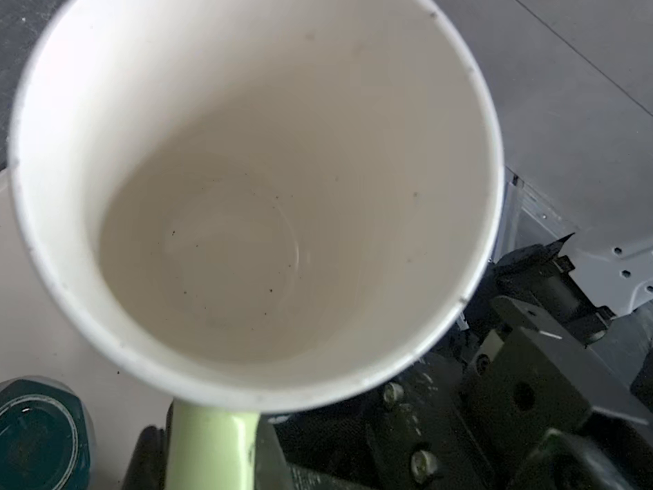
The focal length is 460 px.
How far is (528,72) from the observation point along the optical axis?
0.729m

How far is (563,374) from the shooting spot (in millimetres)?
129

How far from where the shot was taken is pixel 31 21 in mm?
422

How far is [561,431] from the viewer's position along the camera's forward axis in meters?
0.118

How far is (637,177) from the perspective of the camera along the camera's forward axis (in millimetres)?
782

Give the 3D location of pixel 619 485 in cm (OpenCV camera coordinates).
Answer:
(5.2, 4.1, 10.9)

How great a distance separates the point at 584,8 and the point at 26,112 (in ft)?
2.457

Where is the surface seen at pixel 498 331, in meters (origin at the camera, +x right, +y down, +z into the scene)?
(0.048, 0.023, 0.158)

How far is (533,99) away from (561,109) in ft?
0.121

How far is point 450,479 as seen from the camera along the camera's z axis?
0.411 feet

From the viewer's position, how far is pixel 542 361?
0.441ft

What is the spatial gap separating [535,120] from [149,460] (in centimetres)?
79.6

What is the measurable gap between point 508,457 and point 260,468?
8.0 cm

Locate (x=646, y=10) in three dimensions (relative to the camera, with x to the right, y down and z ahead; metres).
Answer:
(0.369, -0.268, 0.647)

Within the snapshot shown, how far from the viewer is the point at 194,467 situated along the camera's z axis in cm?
7.1

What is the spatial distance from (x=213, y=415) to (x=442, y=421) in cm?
8.3

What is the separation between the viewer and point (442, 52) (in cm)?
8.4
